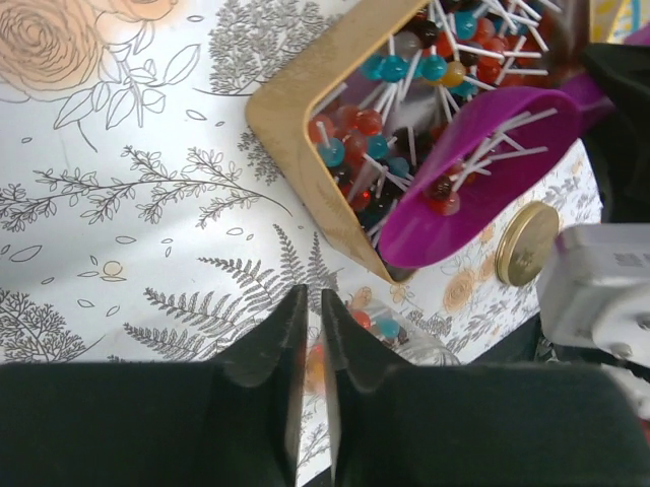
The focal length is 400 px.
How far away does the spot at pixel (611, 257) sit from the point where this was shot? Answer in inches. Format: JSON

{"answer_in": 4.6}

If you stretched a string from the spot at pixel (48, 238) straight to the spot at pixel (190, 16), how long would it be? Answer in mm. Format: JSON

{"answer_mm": 105}

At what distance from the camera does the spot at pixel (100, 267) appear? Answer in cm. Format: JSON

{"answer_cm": 17.2}

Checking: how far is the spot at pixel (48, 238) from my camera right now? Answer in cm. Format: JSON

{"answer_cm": 15.7}

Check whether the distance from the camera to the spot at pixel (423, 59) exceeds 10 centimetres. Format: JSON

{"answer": true}

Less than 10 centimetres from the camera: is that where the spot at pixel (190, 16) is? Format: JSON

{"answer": false}

